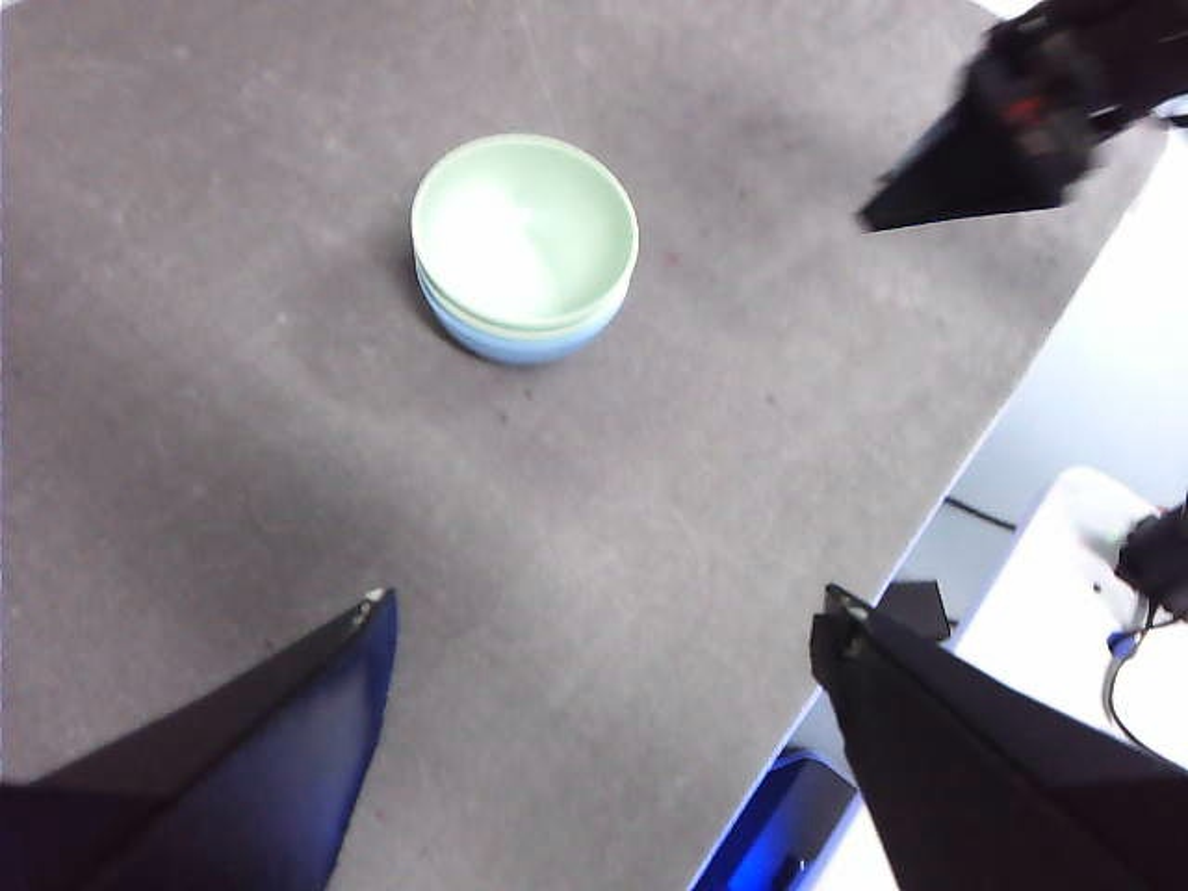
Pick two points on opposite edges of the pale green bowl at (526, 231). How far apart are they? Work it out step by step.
Physical span ≈ 14.3 cm
Opposite edges: (413, 232), (637, 232)
Apparent span = 637 - 413 = 224 px
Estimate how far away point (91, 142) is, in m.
0.607
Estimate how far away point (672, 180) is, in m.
0.668
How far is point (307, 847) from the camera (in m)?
0.101
